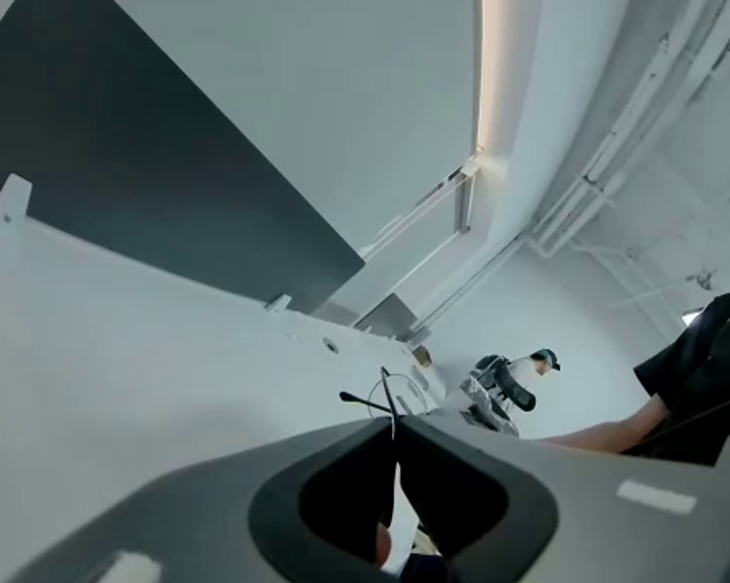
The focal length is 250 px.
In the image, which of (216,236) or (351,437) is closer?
(351,437)

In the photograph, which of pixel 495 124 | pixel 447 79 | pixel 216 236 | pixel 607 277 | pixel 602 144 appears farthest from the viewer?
pixel 607 277

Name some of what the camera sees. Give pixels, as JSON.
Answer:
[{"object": "wire", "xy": [386, 399]}]

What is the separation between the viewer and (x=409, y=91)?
57.0 centimetres

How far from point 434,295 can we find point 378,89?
5.427ft

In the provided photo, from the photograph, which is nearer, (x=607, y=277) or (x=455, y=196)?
(x=455, y=196)

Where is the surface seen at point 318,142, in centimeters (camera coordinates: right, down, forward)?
(-11.8, -36.0, 55.8)

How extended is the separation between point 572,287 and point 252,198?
10.329ft

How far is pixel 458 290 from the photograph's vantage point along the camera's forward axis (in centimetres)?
262.8

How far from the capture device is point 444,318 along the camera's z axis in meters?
2.690

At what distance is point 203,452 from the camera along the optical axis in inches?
9.17

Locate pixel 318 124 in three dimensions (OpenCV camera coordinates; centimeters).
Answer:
(-11.4, -38.4, 51.8)

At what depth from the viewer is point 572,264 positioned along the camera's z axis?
2.297 m

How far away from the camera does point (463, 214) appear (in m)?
1.527

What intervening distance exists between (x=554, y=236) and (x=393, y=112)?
265.6 cm

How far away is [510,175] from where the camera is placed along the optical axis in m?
1.035

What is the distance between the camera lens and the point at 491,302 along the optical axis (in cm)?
255.0

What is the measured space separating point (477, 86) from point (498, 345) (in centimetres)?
245.9
